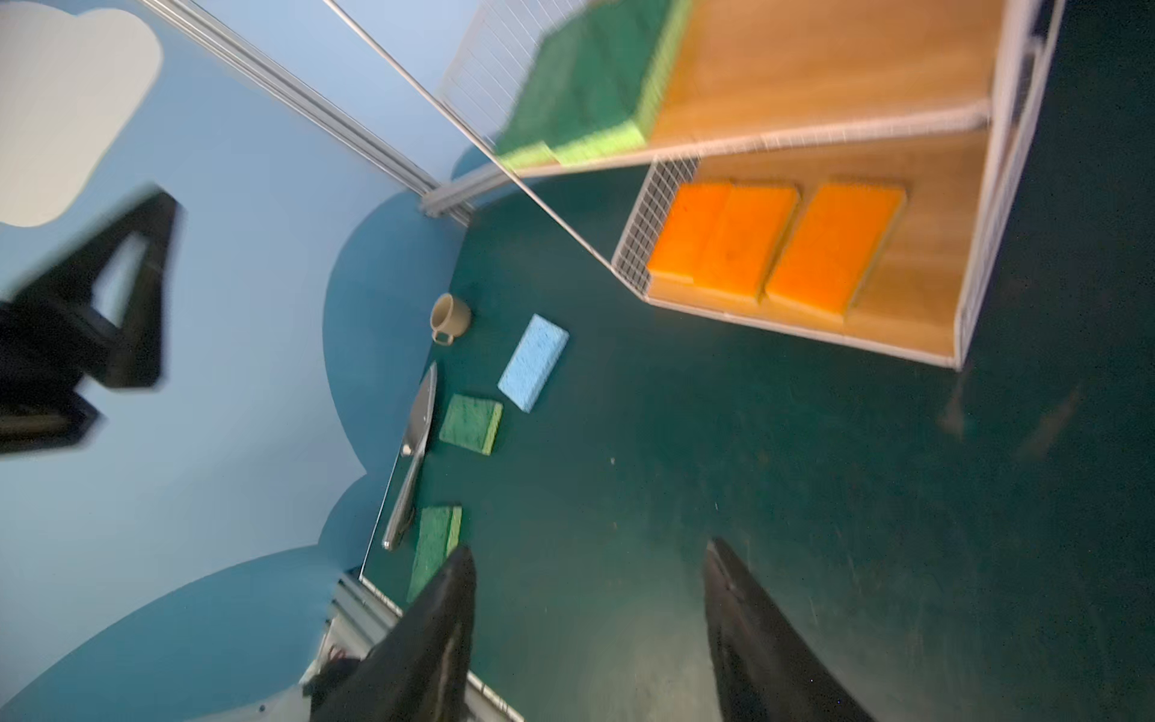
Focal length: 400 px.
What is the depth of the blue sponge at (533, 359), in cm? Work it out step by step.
Physical size ≈ 12.2 cm
Edge pixels: (512, 400), (552, 323)
Size in the image = √((552 − 512)² + (400 − 323)²) = 87 px
Depth = focal length × physical size ÷ size in the image = 400 × 12.2 ÷ 87 = 56.1 cm
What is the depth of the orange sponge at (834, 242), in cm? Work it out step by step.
Physical size ≈ 12.0 cm
Edge pixels: (801, 309), (865, 184)
Size in the image = √((865 − 801)² + (309 − 184)²) = 140 px
Depth = focal length × physical size ÷ size in the image = 400 × 12.0 ÷ 140 = 34.3 cm
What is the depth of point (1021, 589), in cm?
25.3
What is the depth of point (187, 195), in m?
0.619
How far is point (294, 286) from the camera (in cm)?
71.5
